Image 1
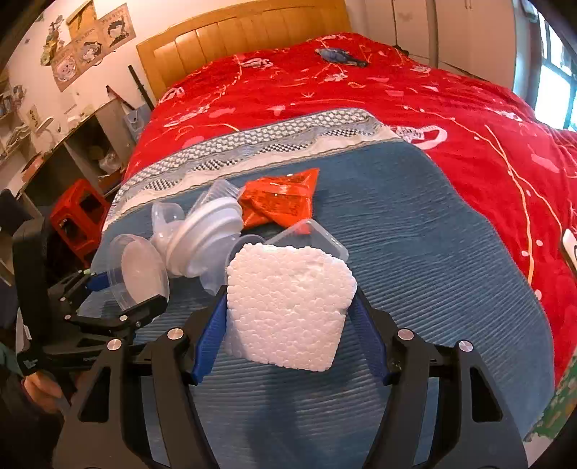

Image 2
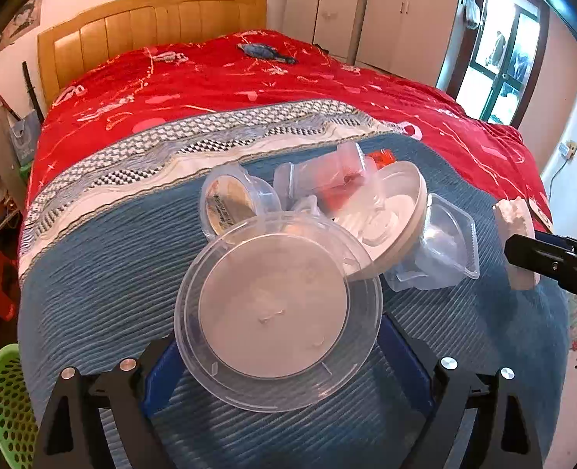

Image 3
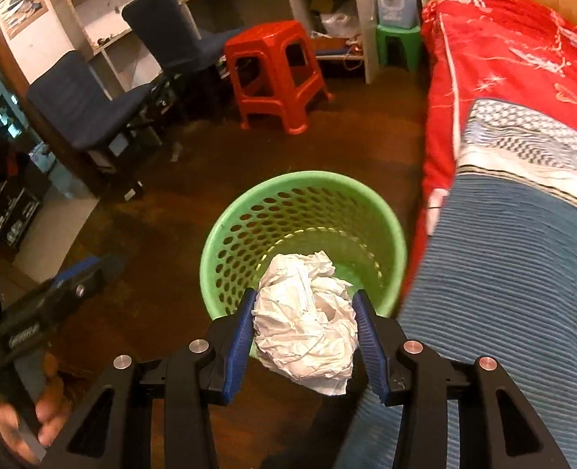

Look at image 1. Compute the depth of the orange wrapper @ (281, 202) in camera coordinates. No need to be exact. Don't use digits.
Twenty-four centimetres.
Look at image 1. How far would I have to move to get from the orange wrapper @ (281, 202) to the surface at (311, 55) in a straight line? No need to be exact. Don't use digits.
One hundred thirty-one centimetres.
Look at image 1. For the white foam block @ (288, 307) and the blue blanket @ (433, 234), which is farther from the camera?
The blue blanket.
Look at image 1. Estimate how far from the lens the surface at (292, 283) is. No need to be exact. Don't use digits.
Eleven centimetres.
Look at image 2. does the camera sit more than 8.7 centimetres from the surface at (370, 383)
Yes.
